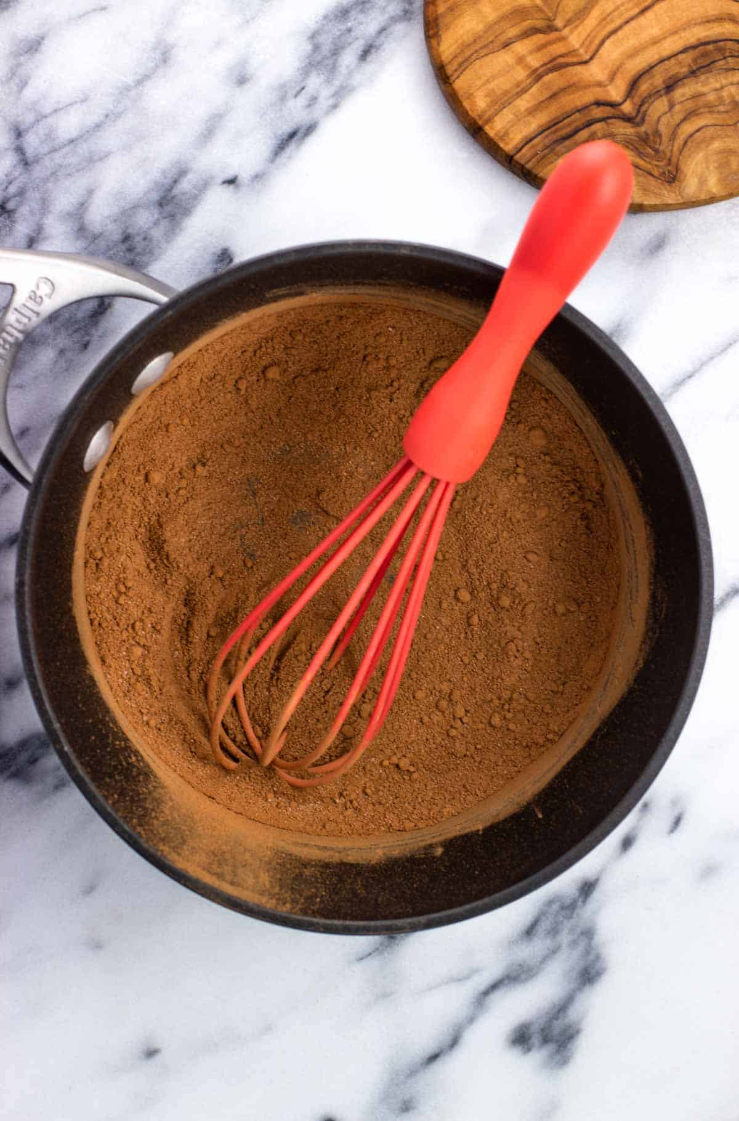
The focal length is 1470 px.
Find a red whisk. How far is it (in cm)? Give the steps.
Location: (432, 467)
Opposite edges: (262, 764), (616, 145)
Apparent span = √((616 − 262)² + (764 − 145)²) = 713 px
Physical span ≈ 20.1 cm
Distance = focal length × physical span ÷ apparent span = 1470 × 20.1 ÷ 713 = 41.4 cm
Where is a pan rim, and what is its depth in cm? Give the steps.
Location: (419, 918)
Opposite edges: (50, 441), (672, 739)
Apparent span = √((672 − 50)² + (739 − 441)²) = 690 px
Physical span ≈ 20.3 cm
Distance = focal length × physical span ÷ apparent span = 1470 × 20.3 ÷ 690 = 43.2 cm
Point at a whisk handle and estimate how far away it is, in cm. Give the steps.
Location: (521, 308)
Opposite edges: (431, 473), (616, 147)
Apparent span = √((616 − 431)² + (473 − 147)²) = 375 px
Physical span ≈ 10.4 cm
Distance = focal length × physical span ÷ apparent span = 1470 × 10.4 ÷ 375 = 40.8 cm
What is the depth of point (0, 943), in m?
0.52
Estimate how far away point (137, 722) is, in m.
0.47
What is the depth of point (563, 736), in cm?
48.3
